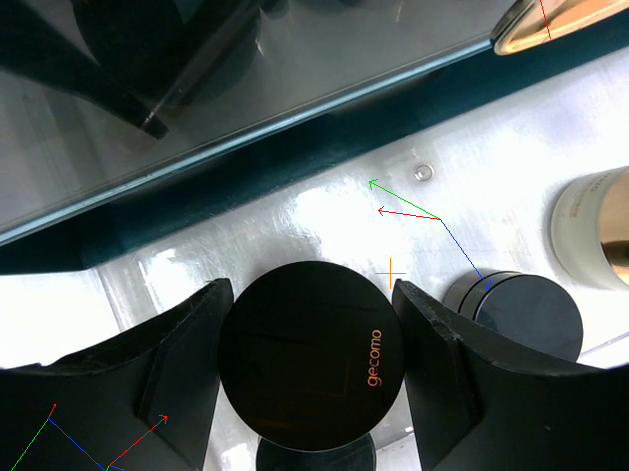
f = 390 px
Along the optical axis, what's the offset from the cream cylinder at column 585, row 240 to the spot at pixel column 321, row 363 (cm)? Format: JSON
{"result_cm": -6}
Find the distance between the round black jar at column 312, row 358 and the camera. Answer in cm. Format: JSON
{"result_cm": 10}
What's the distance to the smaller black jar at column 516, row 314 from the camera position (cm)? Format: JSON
{"result_cm": 15}
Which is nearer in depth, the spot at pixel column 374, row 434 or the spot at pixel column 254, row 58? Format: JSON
{"result": "spot at pixel column 254, row 58"}
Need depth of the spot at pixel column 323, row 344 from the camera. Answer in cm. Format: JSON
{"result_cm": 11}
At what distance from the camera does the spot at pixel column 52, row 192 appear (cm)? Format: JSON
{"result_cm": 9}
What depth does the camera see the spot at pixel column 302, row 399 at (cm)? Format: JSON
{"result_cm": 10}
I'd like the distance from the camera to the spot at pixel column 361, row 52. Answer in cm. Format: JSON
{"result_cm": 9}
